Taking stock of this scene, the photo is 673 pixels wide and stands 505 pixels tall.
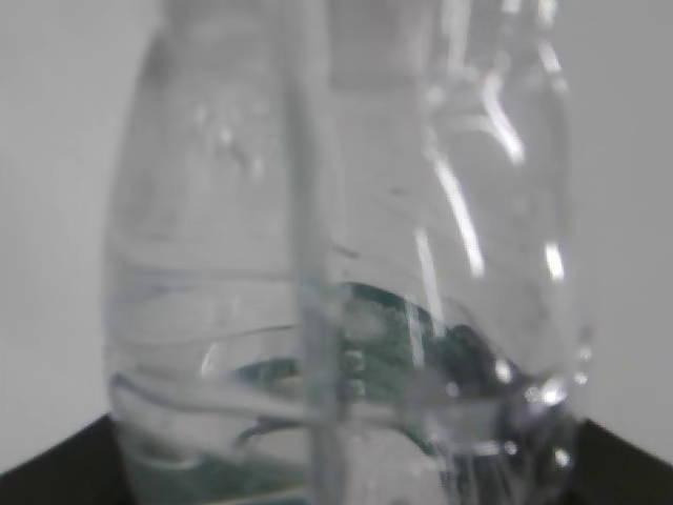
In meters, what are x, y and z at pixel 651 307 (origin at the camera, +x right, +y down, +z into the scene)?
(0.190, 0.045, 0.317)

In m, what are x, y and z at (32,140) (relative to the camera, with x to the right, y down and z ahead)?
(-0.203, -0.062, 0.344)

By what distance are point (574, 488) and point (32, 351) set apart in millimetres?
376

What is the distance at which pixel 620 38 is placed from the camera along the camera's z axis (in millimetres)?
327

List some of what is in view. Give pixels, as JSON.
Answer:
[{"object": "ribbed bottle", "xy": [347, 264]}]

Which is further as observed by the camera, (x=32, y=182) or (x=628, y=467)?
(x=32, y=182)

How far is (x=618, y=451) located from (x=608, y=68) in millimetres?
318

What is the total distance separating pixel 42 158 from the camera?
0.344 m

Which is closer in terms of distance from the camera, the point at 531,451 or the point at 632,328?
the point at 531,451

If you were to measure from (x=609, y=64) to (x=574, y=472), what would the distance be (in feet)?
1.073

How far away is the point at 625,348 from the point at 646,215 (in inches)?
3.27

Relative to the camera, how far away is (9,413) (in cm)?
35.2

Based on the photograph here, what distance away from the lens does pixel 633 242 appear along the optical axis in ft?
1.050

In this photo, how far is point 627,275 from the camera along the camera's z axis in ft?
1.051

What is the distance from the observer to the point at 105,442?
7.3cm

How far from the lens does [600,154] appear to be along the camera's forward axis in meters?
0.326

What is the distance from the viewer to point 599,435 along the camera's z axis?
7.4 centimetres
